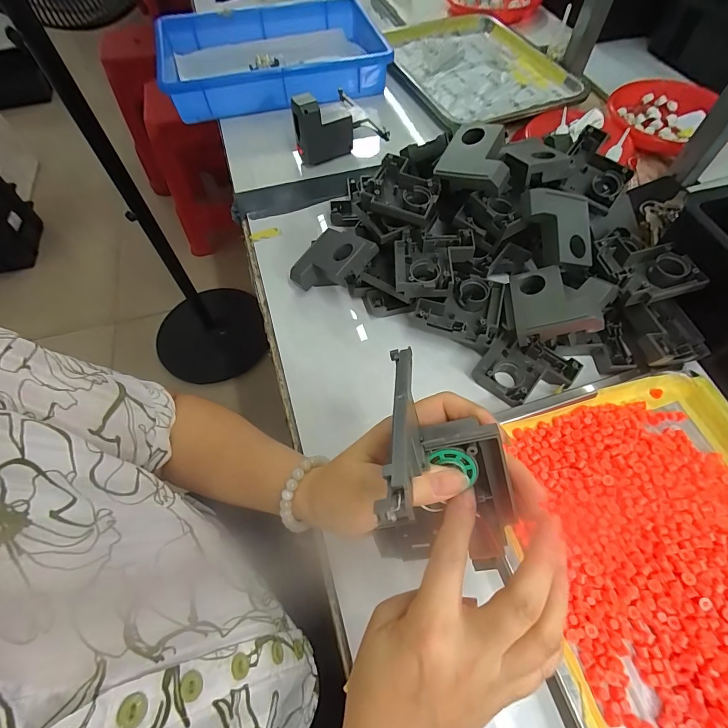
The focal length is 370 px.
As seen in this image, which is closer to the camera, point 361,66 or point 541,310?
point 541,310

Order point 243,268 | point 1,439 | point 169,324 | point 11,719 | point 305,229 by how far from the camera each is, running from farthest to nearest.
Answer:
point 243,268 > point 169,324 > point 305,229 > point 1,439 > point 11,719

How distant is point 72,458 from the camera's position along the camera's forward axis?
201 millimetres

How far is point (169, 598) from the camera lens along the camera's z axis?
0.203 metres

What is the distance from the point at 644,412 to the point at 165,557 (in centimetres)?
41.5

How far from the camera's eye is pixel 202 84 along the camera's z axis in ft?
1.926

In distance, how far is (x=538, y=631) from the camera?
170 millimetres

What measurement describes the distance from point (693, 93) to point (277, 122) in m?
0.692

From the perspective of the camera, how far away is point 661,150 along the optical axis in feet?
1.836

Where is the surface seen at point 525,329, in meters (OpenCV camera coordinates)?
(0.158, -0.033, 0.361)

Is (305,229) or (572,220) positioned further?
(305,229)

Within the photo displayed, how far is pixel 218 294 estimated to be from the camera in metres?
1.465

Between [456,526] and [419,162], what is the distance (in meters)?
0.476

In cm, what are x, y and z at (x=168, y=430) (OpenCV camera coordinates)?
(-15.9, 5.5, 30.7)

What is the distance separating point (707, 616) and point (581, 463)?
0.131 m

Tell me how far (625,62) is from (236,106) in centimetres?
76.9

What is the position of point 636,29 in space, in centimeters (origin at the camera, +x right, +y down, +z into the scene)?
(53.6, -65.5, 74.2)

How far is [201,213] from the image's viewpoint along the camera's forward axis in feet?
5.228

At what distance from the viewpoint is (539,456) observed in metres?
0.337

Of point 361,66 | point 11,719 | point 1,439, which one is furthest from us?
point 361,66

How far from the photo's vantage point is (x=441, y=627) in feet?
0.567

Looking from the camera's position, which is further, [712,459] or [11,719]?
[712,459]

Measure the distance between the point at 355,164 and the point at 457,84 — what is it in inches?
10.29
